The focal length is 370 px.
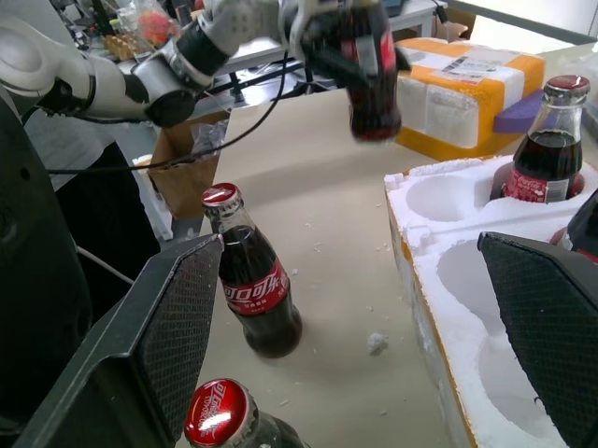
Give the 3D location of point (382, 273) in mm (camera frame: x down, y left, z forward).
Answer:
(54, -90, 387)

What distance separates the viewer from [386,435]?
0.272 m

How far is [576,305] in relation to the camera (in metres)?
0.066

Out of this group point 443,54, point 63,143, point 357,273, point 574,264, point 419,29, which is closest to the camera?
point 574,264

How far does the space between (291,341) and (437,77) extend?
399mm

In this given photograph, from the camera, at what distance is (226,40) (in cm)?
40.7

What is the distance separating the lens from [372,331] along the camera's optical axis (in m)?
0.340

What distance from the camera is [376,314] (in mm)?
353

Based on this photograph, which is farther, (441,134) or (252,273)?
(441,134)

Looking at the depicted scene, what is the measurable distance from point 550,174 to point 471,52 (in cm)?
34.3

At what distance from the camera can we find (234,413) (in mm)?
144

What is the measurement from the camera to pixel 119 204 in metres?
0.884

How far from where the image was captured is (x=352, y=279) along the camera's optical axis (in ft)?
1.278

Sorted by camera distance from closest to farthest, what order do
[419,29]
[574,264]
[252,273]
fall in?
[574,264] → [252,273] → [419,29]

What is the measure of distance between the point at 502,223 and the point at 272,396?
0.769ft

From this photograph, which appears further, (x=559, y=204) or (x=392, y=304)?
(x=392, y=304)

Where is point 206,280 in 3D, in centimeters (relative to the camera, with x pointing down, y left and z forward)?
(1.4, 2.1, 8.6)

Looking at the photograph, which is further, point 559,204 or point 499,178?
point 499,178

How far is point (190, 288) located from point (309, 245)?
364 mm

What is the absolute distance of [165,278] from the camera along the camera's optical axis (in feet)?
0.226

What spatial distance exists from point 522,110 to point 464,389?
0.402 m

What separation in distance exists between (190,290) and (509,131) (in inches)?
19.79

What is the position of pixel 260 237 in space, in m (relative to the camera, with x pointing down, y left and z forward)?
(0.011, 0.028, 0.280)
